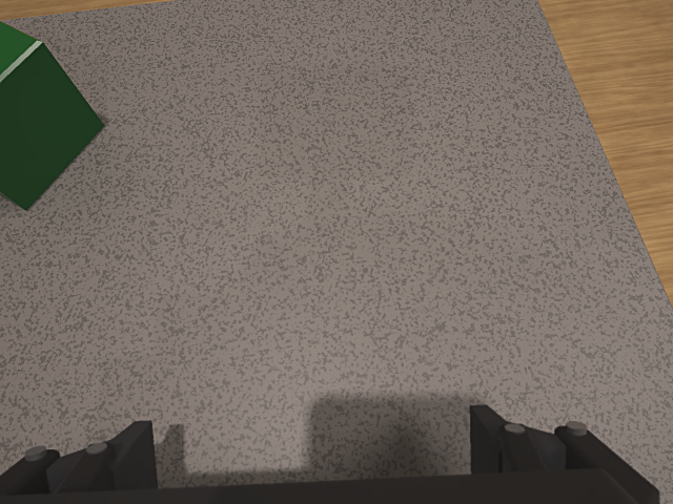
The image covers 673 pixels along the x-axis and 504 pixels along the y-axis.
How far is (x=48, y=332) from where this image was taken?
0.17 metres

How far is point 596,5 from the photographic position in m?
1.08

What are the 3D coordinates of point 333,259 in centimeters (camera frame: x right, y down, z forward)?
(-0.1, 0.3, 18.4)

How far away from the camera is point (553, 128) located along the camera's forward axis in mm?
206

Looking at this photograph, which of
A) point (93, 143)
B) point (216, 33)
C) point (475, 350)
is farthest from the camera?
point (216, 33)

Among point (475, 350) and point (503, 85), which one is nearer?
point (475, 350)

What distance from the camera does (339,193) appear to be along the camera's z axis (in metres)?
0.20

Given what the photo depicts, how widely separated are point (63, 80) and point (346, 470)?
17.5cm

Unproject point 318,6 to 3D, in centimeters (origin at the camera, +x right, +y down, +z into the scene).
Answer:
(-0.9, -12.2, 23.6)

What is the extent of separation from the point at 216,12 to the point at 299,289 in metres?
0.15

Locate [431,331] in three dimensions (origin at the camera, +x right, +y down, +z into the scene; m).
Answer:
(0.035, 0.029, 0.173)

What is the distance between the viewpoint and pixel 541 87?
21.5 centimetres

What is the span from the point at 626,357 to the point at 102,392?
185 mm

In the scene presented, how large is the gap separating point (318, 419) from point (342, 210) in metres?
0.08

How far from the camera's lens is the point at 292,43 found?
0.745 ft

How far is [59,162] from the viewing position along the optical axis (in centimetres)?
19.6

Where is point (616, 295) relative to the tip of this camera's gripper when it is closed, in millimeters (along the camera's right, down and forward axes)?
(112, -41, 39)

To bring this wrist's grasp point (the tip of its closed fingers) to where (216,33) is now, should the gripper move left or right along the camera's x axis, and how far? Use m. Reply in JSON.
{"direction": "left", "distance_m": 0.052}

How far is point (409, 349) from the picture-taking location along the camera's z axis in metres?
0.17

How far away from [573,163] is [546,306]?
6.6cm

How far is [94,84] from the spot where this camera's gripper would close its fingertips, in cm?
18.9

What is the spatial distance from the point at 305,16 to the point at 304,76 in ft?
0.12

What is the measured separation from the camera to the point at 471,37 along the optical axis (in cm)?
22.7

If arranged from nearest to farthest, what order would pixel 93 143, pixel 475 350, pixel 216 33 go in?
pixel 475 350 → pixel 93 143 → pixel 216 33

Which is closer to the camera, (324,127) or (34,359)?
(34,359)

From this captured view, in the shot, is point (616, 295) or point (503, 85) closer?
point (616, 295)
